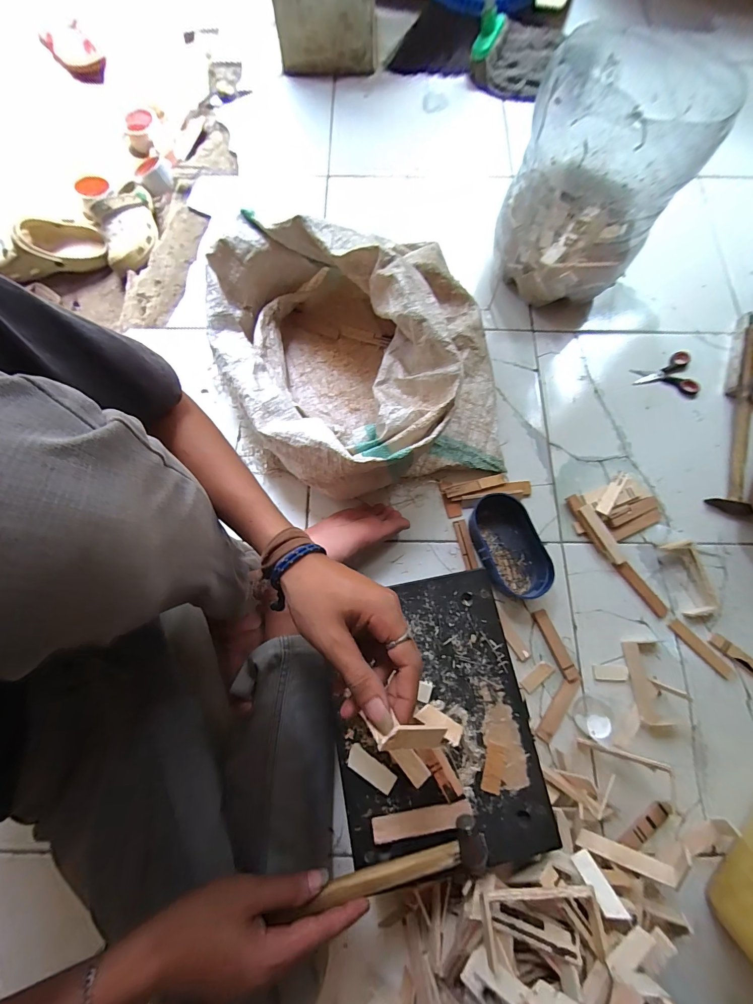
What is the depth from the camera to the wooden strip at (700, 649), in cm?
54.0
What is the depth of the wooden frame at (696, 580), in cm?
56.0
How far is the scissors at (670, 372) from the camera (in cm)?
67.1
